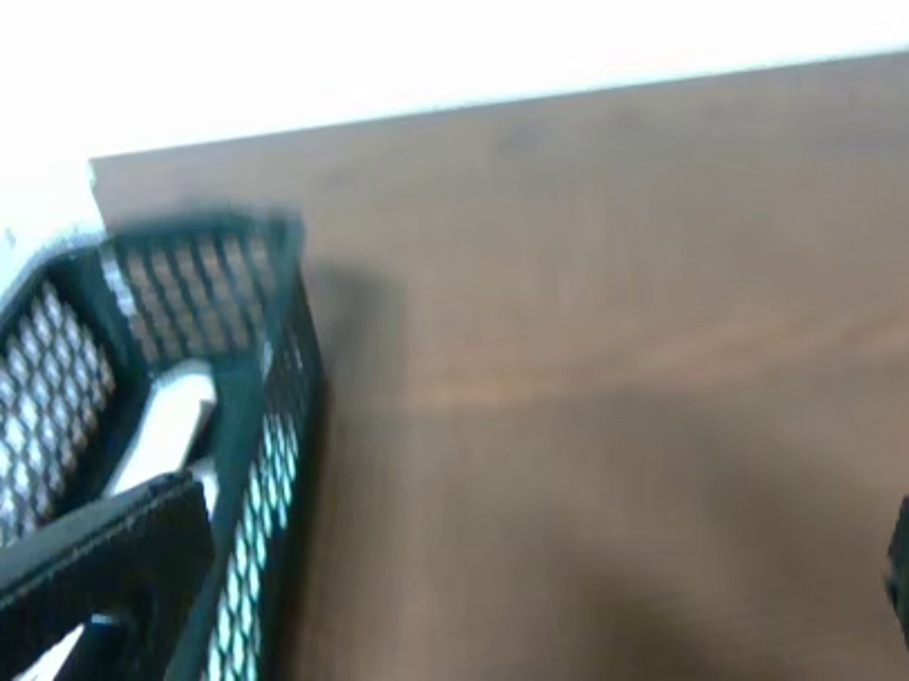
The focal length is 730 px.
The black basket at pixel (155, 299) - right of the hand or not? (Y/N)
N
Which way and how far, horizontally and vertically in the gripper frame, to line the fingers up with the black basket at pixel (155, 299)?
left by 195 millimeters; down by 89 millimeters
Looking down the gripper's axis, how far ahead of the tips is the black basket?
249 millimeters
